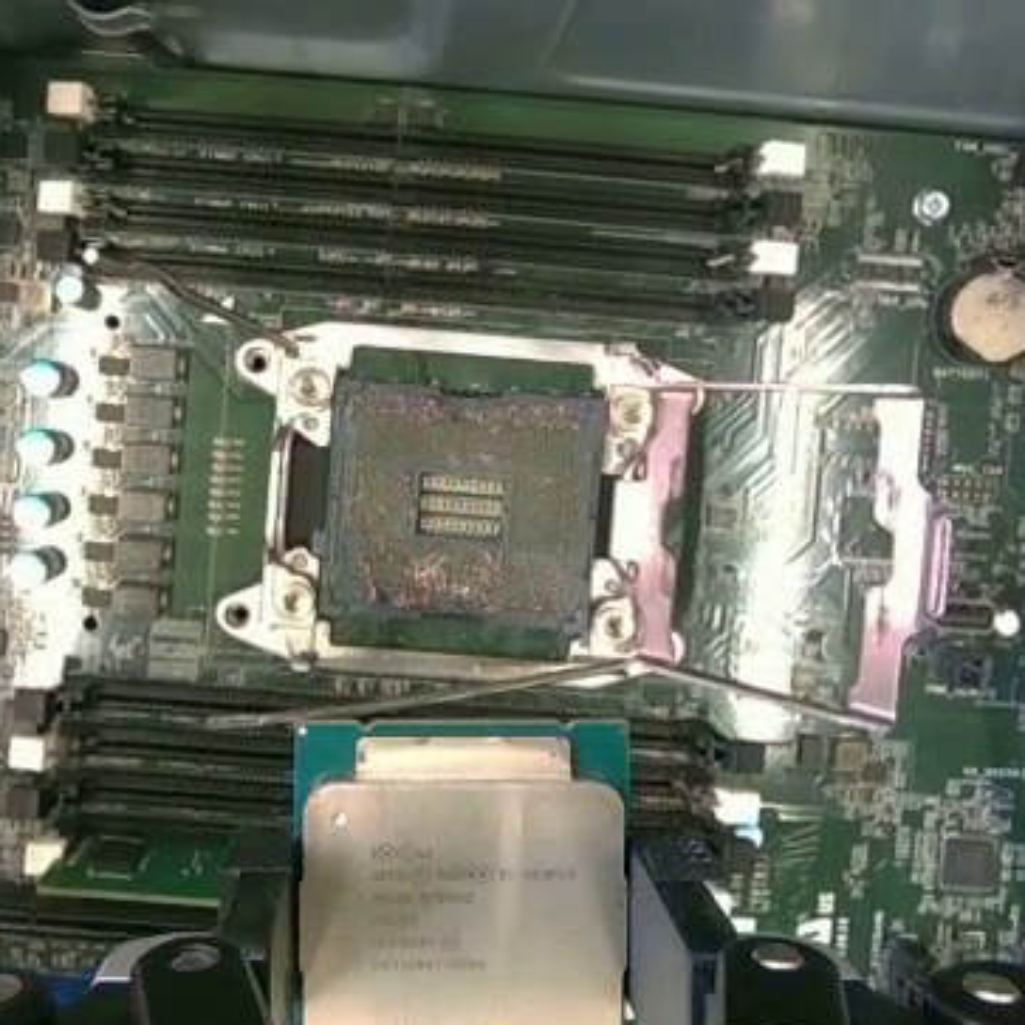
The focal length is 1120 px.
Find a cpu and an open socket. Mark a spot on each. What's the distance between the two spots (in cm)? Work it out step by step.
Cpu: at (461, 910), depth ≈ 14.3 cm
Open socket: at (461, 515), depth ≈ 24.6 cm
Difference in the image plane ≈ 4.5 cm
Depth difference = 24.6 - 14.3 = 10.3 cm
Distance = √(difference in the image plane² + depth difference²) = √(4.5² + 10.3²) = 11.2 cm
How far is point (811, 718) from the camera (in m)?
0.251
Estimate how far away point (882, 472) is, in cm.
25.0
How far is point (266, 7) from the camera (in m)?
0.219
